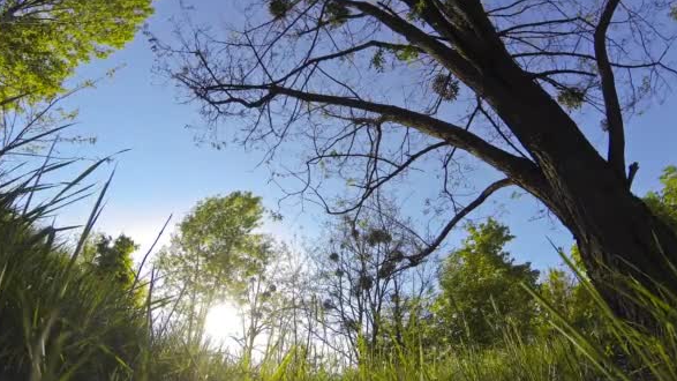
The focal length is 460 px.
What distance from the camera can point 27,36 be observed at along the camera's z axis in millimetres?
11557

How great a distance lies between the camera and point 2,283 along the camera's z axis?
94 centimetres

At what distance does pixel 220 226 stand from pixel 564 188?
13.5 metres

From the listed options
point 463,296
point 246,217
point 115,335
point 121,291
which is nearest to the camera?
point 115,335

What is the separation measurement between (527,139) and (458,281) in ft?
47.1

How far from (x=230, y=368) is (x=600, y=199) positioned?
274cm

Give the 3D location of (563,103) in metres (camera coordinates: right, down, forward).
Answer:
(2.84, -1.10, 5.84)

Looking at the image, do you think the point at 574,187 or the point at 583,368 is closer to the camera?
the point at 583,368

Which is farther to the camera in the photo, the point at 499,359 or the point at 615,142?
the point at 615,142

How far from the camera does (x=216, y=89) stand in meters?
5.11

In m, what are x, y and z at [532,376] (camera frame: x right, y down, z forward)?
(0.64, 0.62, 1.53)

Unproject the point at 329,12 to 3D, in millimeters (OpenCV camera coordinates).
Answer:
(-109, -2083, 5396)

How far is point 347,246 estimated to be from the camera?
1486 cm

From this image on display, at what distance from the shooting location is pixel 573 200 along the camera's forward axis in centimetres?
332

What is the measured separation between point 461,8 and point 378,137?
6.50 ft

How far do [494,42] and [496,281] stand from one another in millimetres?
14464

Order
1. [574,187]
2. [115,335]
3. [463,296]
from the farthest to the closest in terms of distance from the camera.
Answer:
[463,296], [574,187], [115,335]

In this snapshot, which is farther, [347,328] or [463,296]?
[463,296]

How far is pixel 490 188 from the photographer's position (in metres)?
4.67

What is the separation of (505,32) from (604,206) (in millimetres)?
3328

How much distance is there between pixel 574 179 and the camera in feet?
11.0

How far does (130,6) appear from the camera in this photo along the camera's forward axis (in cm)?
1235

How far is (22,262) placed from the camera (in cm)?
107
